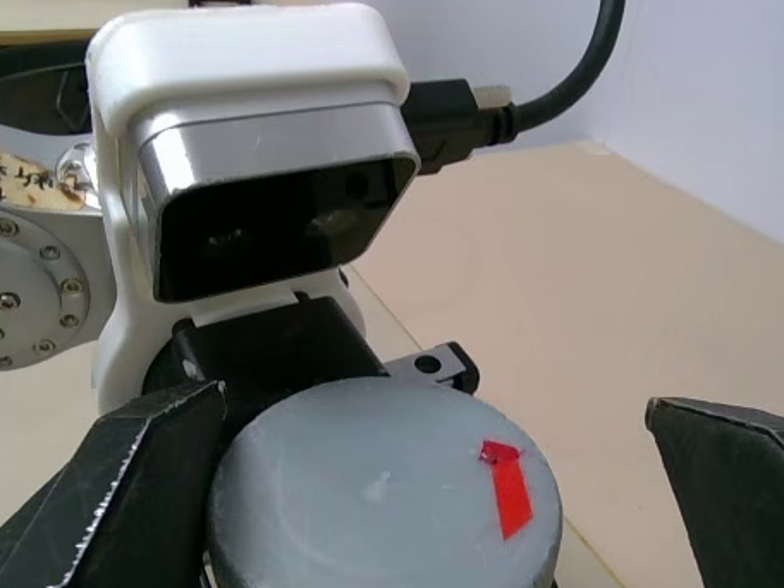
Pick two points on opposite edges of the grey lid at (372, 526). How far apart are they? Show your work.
Real size ~ 4.5 cm
Endpoints: (211, 516), (559, 539)
Size in the image = sqrt((559 - 211)**2 + (539 - 516)**2) = 349 px
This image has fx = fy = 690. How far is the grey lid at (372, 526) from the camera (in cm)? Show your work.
Depth = focal length * real size / size in the image = 690 * 4.5 / 349 = 8.9 cm
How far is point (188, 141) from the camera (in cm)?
9.2
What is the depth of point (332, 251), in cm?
12.6
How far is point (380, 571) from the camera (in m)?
0.082
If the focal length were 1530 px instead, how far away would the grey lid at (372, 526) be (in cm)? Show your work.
Depth = focal length * real size / size in the image = 1530 * 4.5 / 349 = 19.7 cm
